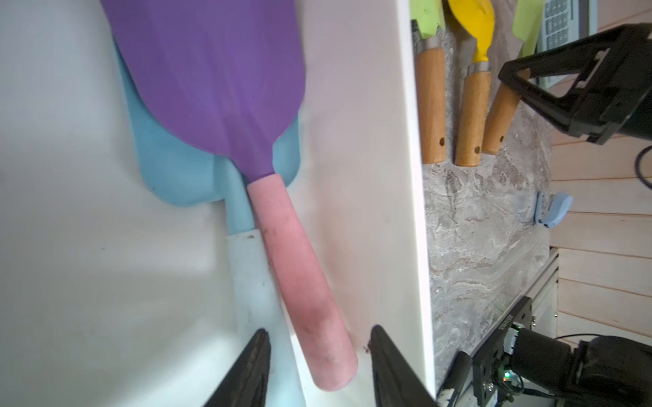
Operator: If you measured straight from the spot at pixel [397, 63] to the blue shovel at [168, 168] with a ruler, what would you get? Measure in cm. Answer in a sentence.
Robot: The vector from the spot at pixel [397, 63] to the blue shovel at [168, 168] has a length of 9.2 cm.
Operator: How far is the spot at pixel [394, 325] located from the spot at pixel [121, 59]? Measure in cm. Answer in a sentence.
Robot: In the real scene, the spot at pixel [394, 325] and the spot at pixel [121, 59] are separated by 13.9 cm, point to point.
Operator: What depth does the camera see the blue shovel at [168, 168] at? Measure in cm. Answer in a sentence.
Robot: The z-distance from the camera to the blue shovel at [168, 168] is 9.0 cm.
